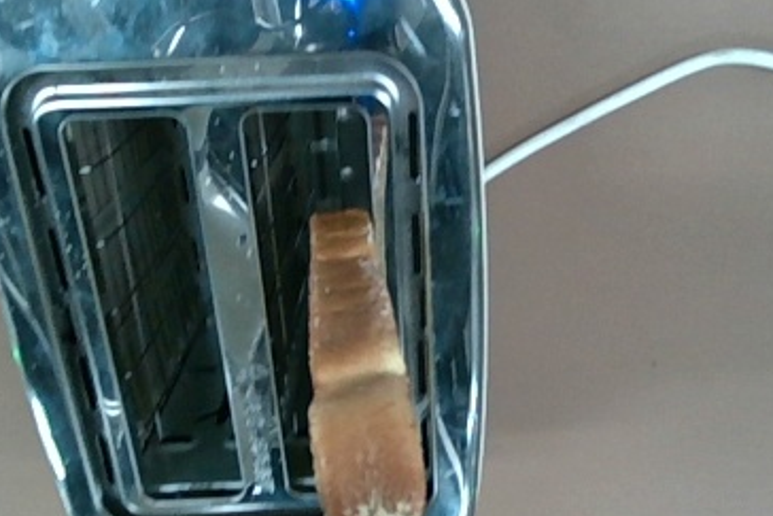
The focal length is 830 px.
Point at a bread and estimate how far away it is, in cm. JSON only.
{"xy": [364, 419], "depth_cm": 14.4}
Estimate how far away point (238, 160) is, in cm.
24.1
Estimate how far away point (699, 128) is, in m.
0.427
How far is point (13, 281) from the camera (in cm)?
25.6
